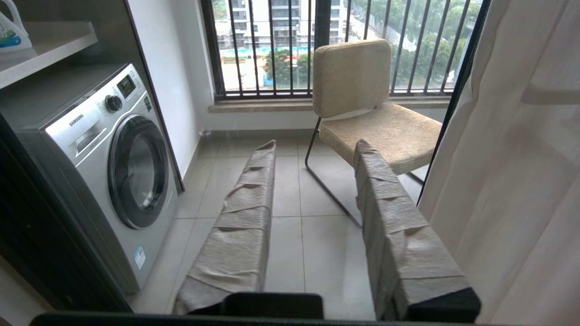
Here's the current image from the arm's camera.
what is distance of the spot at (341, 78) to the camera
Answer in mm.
Roughly 1438 millimeters.
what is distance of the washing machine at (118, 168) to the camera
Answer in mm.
Roughly 954 millimeters.
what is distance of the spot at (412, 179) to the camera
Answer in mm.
Roughly 1596 millimeters.
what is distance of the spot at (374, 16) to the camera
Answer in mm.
Roughly 1612 millimeters.
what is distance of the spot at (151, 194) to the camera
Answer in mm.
Roughly 1167 millimeters.
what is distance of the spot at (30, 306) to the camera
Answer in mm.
Roughly 720 millimeters.
